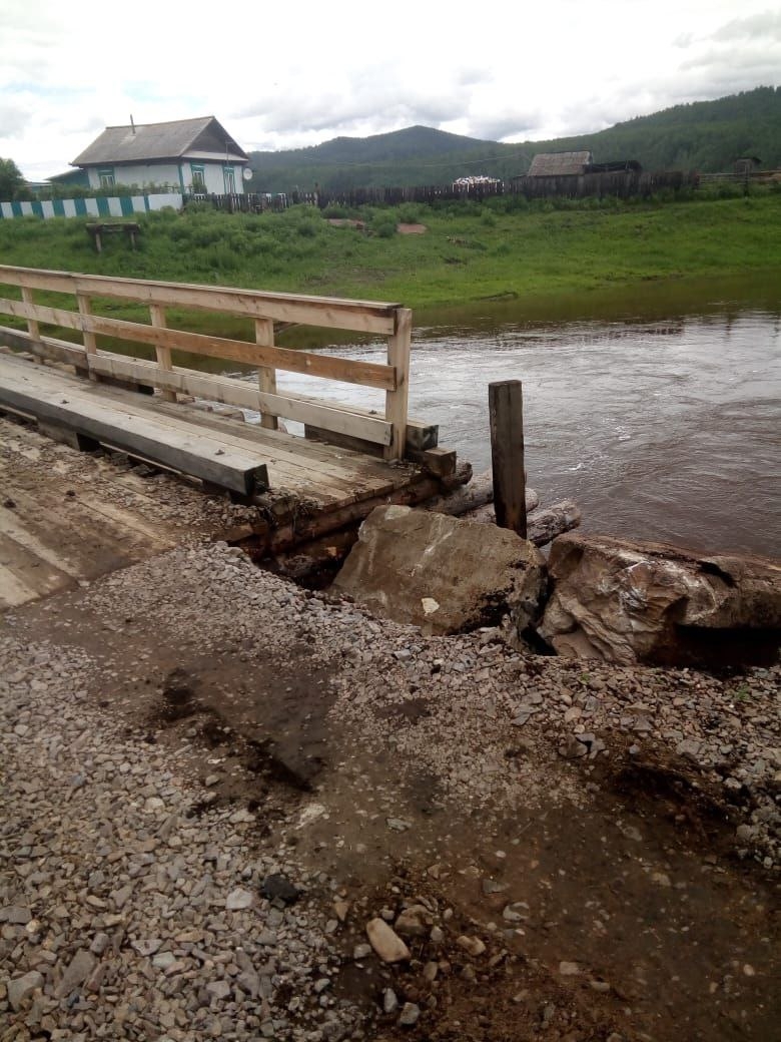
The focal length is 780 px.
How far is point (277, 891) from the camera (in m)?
2.963
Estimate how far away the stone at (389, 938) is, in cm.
278.1
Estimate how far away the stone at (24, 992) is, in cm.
259.8
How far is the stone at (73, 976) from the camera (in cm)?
265.0
